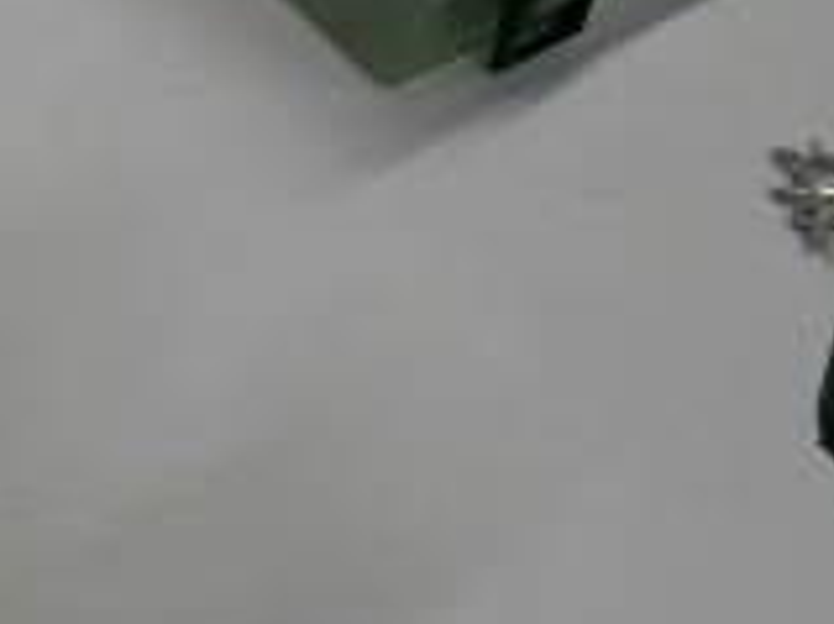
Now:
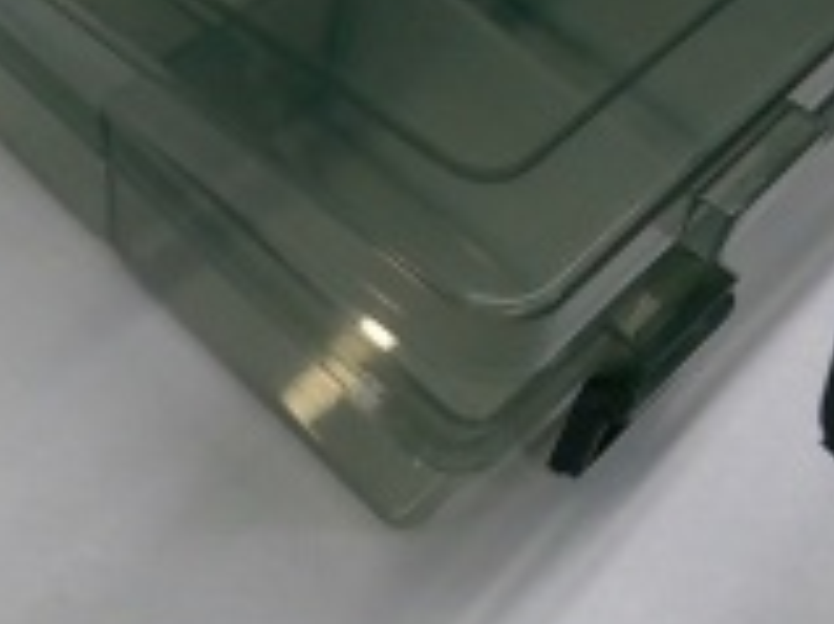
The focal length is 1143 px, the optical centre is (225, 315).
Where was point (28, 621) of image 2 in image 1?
[144, 103]
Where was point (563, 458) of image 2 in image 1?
[497, 63]
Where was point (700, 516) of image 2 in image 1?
[583, 115]
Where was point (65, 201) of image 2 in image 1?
out of view
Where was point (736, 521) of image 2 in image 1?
[607, 121]
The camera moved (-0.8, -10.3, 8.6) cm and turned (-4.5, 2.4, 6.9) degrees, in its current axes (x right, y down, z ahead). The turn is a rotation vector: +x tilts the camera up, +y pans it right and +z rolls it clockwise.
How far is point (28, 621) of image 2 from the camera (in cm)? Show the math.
Match in image 1: (144, 103)
Lens distortion: small
Without the rotation = (144, 103) rotated by (4.5, -2.4, -6.9) degrees = (63, 22)
Parallax in y = 22 - 621 = -599 px
Pixels from centre = 22 - 315 = -293 px
Depth = (focal length * move down - pixels from centre * move ahead) / parallax = (1143 * (-10.3) - (-293) * 8.6) / (-599) = (-11772.9 - (-2519.8)) / (-599) = -9253.1 / (-599) = 15.4 cm
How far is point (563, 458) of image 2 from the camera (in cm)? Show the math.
Match in image 1: (497, 63)
Lens distortion: small
Without the rotation = (497, 63) rotated by (4.5, -2.4, -6.9) degrees = (414, -59)
Parallax in y = -59 - 458 = -517 px
Pixels from centre = -59 - 315 = -374 px
Depth = (focal length * move down - pixels from centre * move ahead) / parallax = (1143 * (-10.3) - (-374) * 8.6) / (-517) = (-11772.9 - (-3216.4)) / (-517) = -8556.5 / (-517) = 16.6 cm
